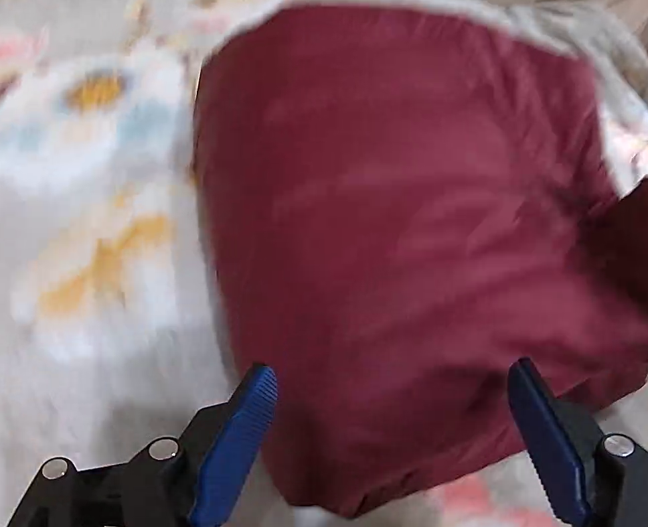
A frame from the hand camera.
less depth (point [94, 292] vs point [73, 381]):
point [73, 381]
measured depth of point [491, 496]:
0.21 m
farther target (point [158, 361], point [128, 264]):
point [128, 264]
